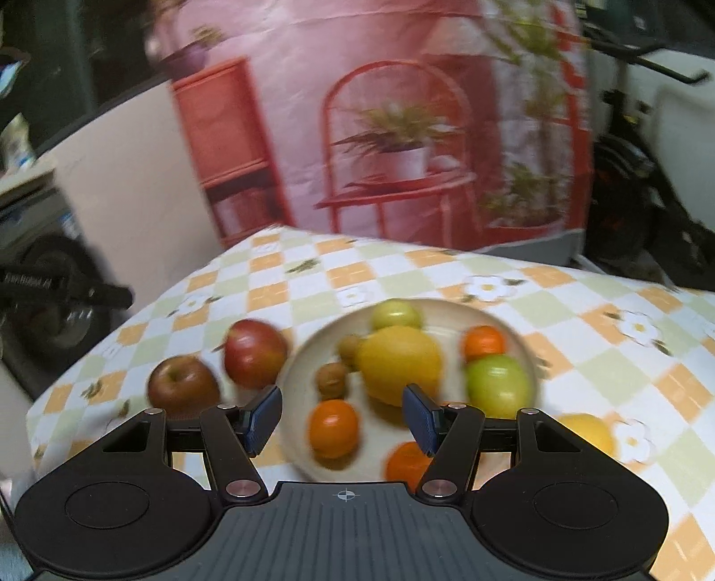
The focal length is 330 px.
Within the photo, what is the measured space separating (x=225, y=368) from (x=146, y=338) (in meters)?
0.22

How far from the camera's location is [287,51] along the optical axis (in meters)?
0.61

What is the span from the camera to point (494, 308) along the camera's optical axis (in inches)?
12.55

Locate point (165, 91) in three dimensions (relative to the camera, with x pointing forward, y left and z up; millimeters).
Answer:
(831, 599, 752)

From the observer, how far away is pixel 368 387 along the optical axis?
23.5 centimetres

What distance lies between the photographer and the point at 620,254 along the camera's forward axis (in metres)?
0.92

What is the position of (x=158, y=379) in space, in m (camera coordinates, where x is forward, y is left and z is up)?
(0.243, 0.151, -0.055)

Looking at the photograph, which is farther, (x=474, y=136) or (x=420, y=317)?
(x=474, y=136)

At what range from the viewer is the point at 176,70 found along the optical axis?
585 millimetres

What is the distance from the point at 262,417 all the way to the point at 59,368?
1131 mm

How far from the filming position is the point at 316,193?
83.8 centimetres

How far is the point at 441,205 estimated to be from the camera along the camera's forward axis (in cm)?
90.1

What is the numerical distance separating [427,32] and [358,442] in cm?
93.0

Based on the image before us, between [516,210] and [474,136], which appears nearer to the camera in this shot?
[474,136]

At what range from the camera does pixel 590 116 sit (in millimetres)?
748

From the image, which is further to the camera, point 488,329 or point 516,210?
point 516,210

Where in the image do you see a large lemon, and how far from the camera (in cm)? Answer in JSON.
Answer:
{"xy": [397, 363], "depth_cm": 21.4}

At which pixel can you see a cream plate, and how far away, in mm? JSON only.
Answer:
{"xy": [456, 328], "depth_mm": 288}

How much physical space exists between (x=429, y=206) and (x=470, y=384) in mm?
792
